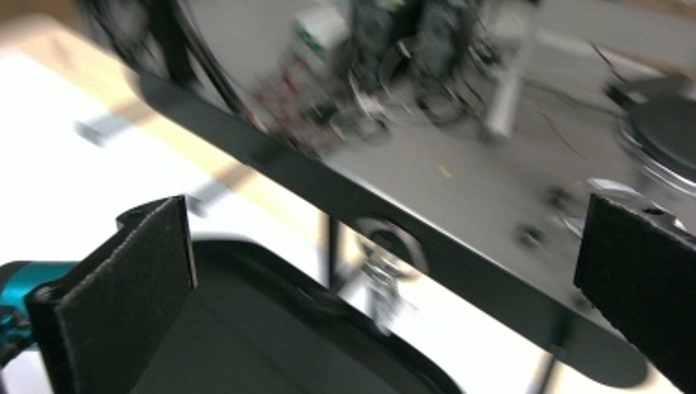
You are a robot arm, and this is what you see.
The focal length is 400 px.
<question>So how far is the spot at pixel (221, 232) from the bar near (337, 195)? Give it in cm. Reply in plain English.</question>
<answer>Straight-line distance, the spot at pixel (221, 232) to the bar near (337, 195): 22.0 cm.</answer>
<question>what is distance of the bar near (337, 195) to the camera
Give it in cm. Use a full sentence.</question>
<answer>The range from the camera to the bar near (337, 195) is 16.2 cm.</answer>
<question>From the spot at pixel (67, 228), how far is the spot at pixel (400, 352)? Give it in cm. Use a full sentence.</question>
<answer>The straight-line distance between the spot at pixel (67, 228) and the spot at pixel (400, 352) is 29.7 cm.</answer>
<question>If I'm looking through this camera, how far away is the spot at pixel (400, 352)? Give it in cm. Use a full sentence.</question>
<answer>From where the picture was taken, the spot at pixel (400, 352) is about 29.2 cm away.</answer>
